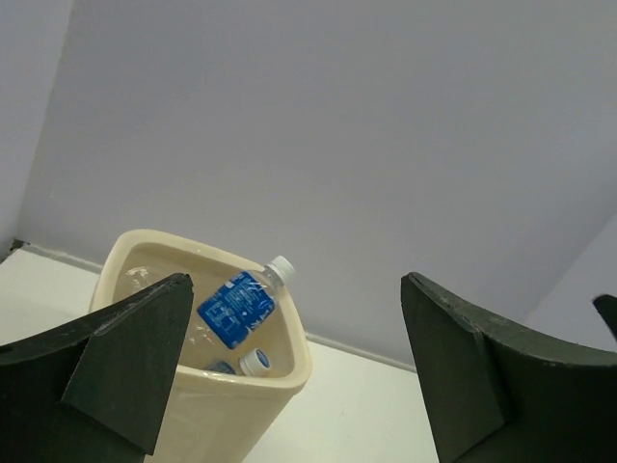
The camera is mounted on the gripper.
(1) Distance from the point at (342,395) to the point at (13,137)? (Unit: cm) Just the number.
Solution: 72.4
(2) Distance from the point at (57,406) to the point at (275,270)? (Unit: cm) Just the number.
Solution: 36.8
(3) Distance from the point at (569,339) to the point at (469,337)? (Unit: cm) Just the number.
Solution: 104.6
